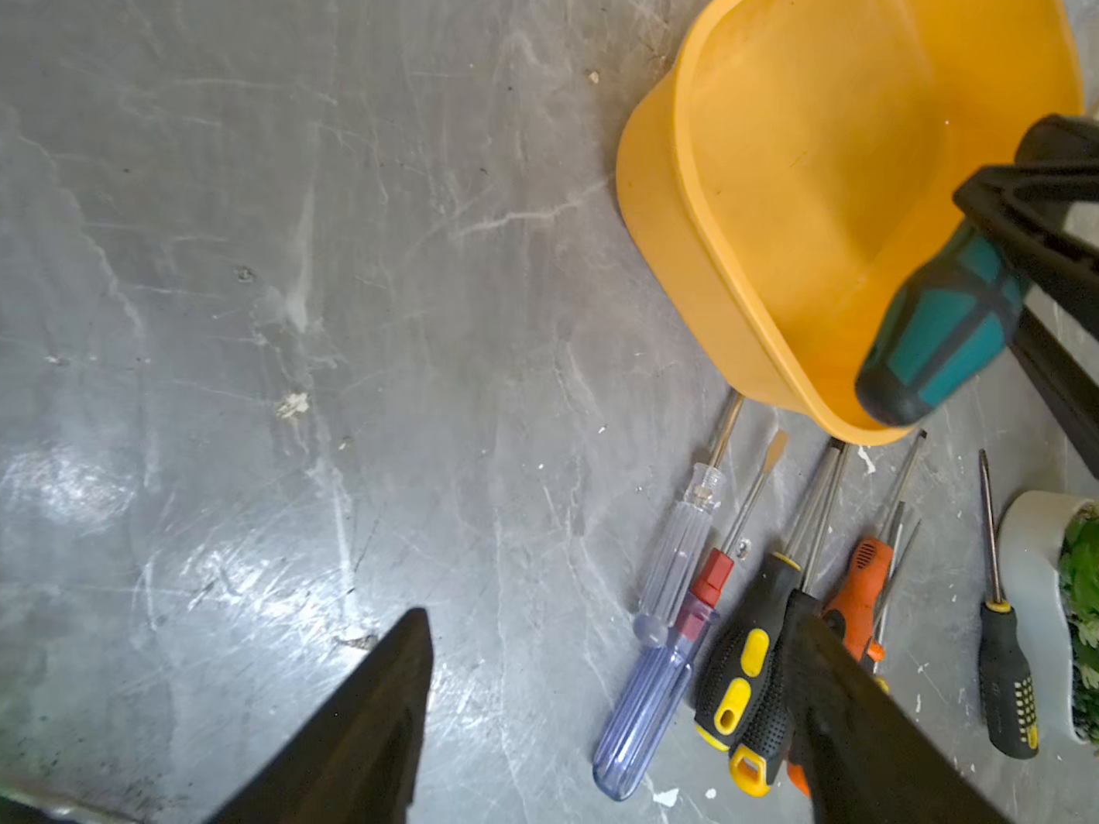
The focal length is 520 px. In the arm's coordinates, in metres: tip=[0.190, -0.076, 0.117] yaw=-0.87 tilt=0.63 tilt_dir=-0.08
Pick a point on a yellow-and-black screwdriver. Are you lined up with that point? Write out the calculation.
Yellow-and-black screwdriver: at (1007, 696)
Spot straight below the gripper: (465, 477)
Gap right in the picture ≈ 0.349 m
Gap up in the picture ≈ -0.179 m
Picture right, in the arm's axes = (cos(yaw), sin(yaw)) = (cos(-0.87), sin(-0.87)) = (0.645, -0.764)
Picture up, in the arm's axes = (-sin(yaw), cos(yaw)) = (0.764, 0.645)
Move = gap right * picture right + gap up * picture up = 0.349 * (0.645, -0.764) + (-0.179) * (0.764, 0.645) = (0.088, -0.382) m
Goal = tip + move = (0.190, -0.076) + (0.088, -0.382) = (0.278, -0.458) m
Distance to move = sqrt(0.088^2 + (-0.382)^2) = 0.392 m
Lined up (within 0.02 m)? 0.392 >= 0.02, so no
